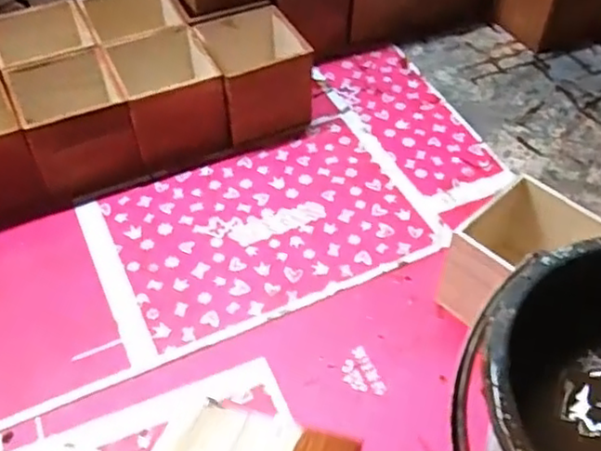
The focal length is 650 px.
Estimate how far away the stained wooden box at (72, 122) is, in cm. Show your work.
Opposite edges: (53, 58), (101, 188)
Real size ≈ 18.5 cm
Size in pixels = √((101 - 53)² + (188 - 58)²) = 139 px
Distance from the camera = focal length · real size / size in pixels = 650 · 18.5 / 139 = 86.5 cm
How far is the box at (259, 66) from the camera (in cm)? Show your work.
Opposite edges: (240, 11), (282, 132)
Real size ≈ 18.1 cm
Size in pixels = √((282 - 240)² + (132 - 11)²) = 128 px
Distance from the camera = focal length · real size / size in pixels = 650 · 18.1 / 128 = 91.9 cm
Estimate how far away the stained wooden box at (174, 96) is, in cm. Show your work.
Opposite edges: (154, 31), (196, 158)
Real size ≈ 18.6 cm
Size in pixels = √((196 - 154)² + (158 - 31)²) = 134 px
Distance from the camera = focal length · real size / size in pixels = 650 · 18.6 / 134 = 90.2 cm
